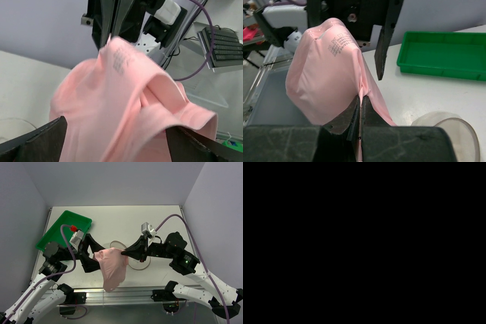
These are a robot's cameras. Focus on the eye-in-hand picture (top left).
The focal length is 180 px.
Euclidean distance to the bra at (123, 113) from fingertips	3.9 cm
